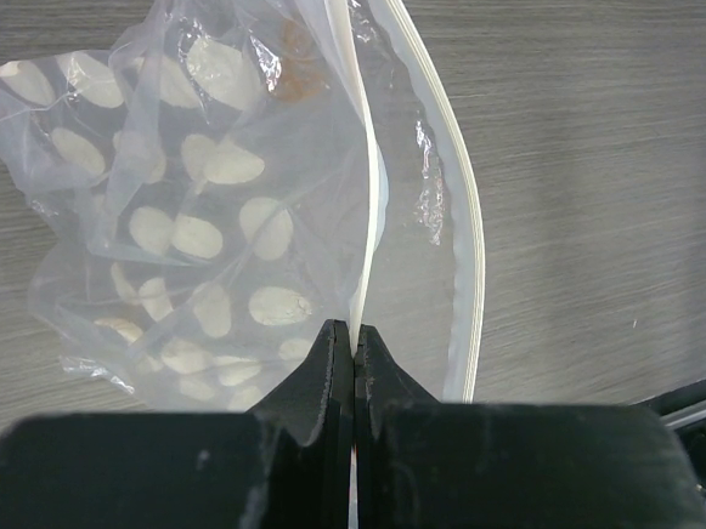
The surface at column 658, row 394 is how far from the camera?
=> 52.8 cm
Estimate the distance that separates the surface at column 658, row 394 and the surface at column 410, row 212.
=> 38.5 cm
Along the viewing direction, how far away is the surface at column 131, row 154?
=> 30.3 cm
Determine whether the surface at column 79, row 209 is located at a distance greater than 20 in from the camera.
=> No
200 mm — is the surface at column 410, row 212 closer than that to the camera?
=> No
